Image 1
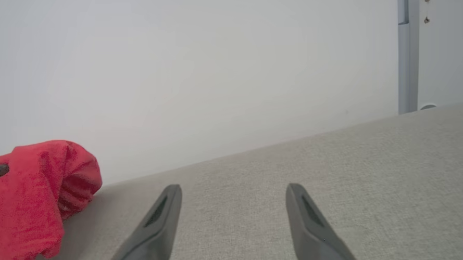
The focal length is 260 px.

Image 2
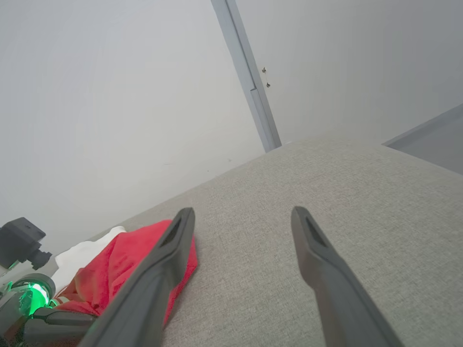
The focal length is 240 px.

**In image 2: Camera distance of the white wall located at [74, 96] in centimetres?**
48.1 cm

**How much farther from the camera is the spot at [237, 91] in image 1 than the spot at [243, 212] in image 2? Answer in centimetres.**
18.7 cm

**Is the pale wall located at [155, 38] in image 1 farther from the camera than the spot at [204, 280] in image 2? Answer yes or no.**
Yes

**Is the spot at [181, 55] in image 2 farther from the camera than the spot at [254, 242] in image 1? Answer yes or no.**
Yes

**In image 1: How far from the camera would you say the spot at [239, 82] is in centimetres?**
50.2 cm

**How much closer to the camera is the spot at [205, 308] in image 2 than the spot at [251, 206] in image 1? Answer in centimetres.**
4.5 cm

